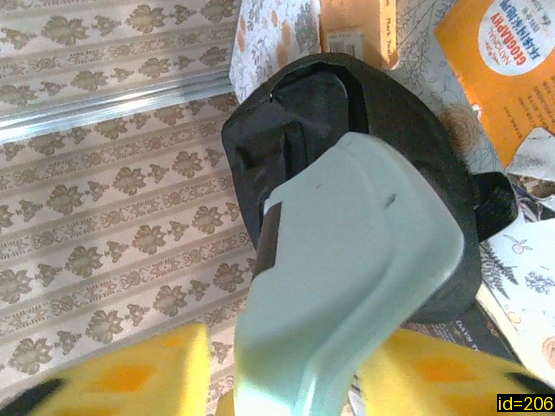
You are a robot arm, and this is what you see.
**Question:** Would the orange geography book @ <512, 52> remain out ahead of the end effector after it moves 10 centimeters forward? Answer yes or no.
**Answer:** yes

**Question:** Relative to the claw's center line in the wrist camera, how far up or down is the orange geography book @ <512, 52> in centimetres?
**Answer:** 7.1 centimeters up

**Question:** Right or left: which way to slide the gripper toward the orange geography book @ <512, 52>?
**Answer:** right

